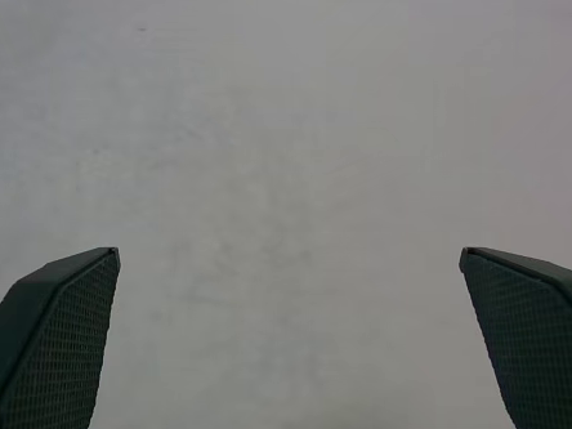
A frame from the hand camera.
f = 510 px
> distance from camera to the point at (512, 318)?
a) 0.063 m
b) 0.088 m
b)
> distance from camera to the point at (49, 326)?
a) 0.123 m
b) 0.066 m
b)
> distance from camera to the point at (321, 312)?
a) 0.160 m
b) 0.339 m
a)
> distance from camera to the point at (71, 322)?
a) 0.144 m
b) 0.073 m
b)
> distance from camera to the point at (308, 298)?
a) 0.782 m
b) 0.275 m
c) 0.463 m
d) 0.163 m
d)
> distance from camera to the point at (8, 153)?
a) 0.541 m
b) 0.123 m
c) 0.331 m
d) 0.202 m
d)
> I'd like the distance from the camera to the point at (289, 262).
a) 0.366 m
b) 0.171 m
c) 0.783 m
d) 1.677 m
b)
> What is the Euclidean distance between the point at (71, 322) and the point at (308, 298)?
a) 0.098 m
b) 0.204 m
c) 0.294 m
d) 0.141 m
a)
